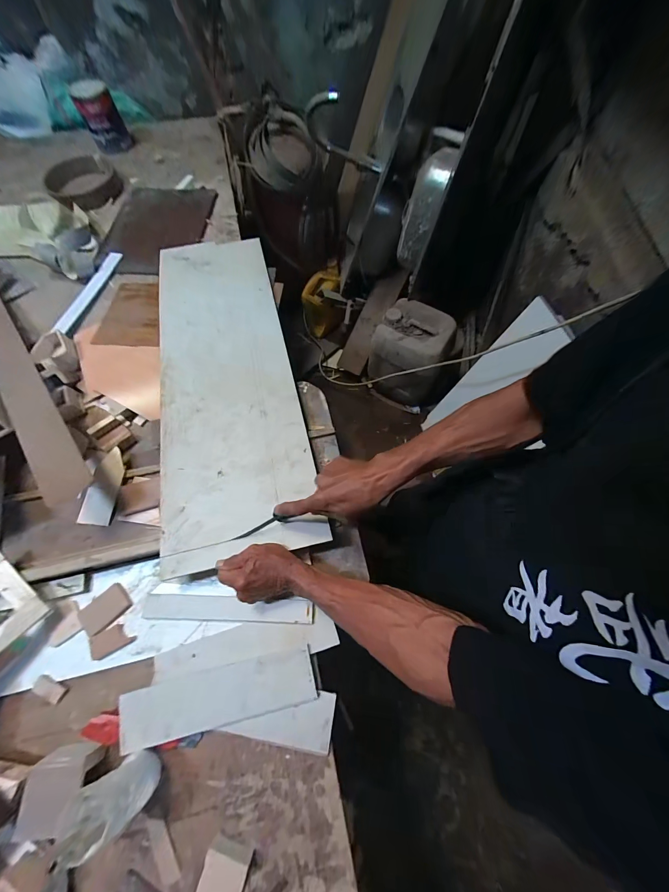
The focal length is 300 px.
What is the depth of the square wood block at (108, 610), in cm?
46.8
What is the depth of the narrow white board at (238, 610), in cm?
46.8
